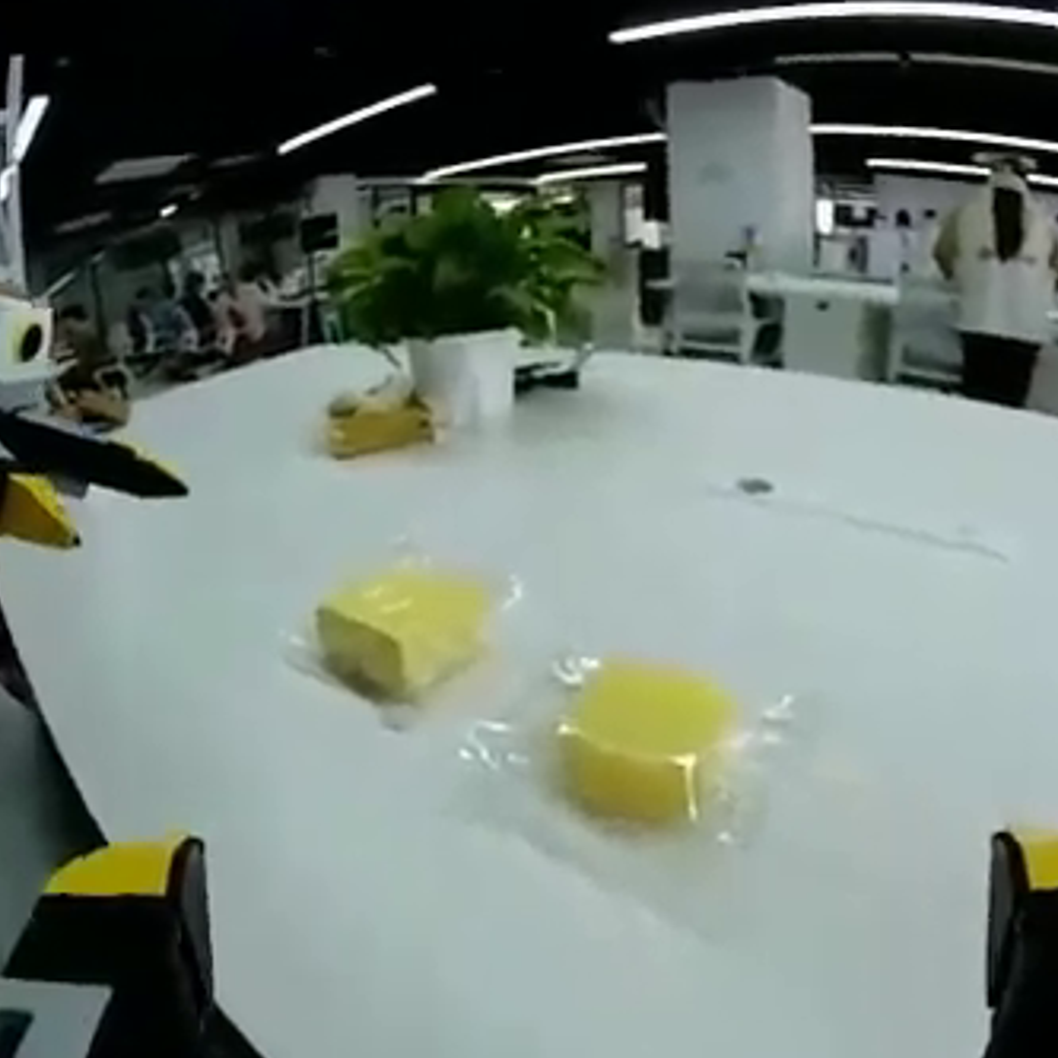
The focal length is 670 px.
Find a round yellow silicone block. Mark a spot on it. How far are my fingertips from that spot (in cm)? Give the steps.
Where the fingertips would meet: at (651, 825), depth: about 12.8 cm
Round yellow silicone block: at (643, 735), depth: about 28.4 cm
Ahead = object depth - fingertip depth = 28.4 - 12.8 = 15.6 cm
Right of the fingertips: about 0.9 cm
Down from the fingertips: about 2.4 cm
Straight-line distance = sqrt(ahead^2 + right^2 + down^2) = sqrt(15.6^2 + 0.9^2 + 2.4^2) = 15.8 cm
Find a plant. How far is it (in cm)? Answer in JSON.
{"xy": [459, 268], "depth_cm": 75.4}
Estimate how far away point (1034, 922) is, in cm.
6.7
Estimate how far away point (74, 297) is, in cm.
438.8
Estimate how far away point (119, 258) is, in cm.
455.4
